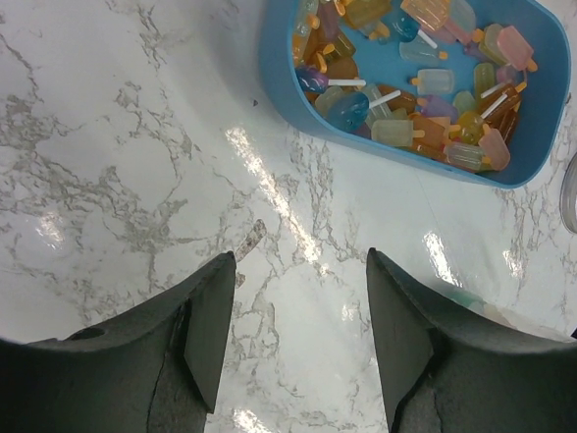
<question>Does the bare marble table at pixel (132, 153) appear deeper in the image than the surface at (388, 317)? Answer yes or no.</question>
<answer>yes</answer>
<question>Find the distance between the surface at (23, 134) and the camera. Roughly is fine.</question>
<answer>Roughly 6 inches.</answer>
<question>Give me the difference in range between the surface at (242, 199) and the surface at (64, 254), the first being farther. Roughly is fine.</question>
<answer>Estimated 1 inch.</answer>
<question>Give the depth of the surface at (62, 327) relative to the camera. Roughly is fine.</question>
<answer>The camera is 7 inches from the surface at (62, 327).</answer>
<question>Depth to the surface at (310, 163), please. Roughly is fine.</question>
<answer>The camera is 8 inches from the surface at (310, 163).</answer>
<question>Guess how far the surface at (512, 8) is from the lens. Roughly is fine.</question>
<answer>8 inches from the camera.</answer>
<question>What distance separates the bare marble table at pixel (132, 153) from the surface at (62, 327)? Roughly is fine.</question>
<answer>The distance is about 3 inches.</answer>
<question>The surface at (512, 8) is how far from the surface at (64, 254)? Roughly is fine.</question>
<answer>About 10 inches, straight-line.</answer>
